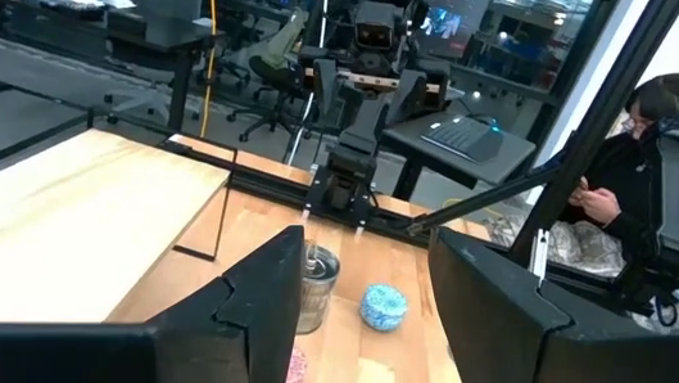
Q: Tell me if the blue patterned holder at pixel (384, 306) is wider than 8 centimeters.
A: no
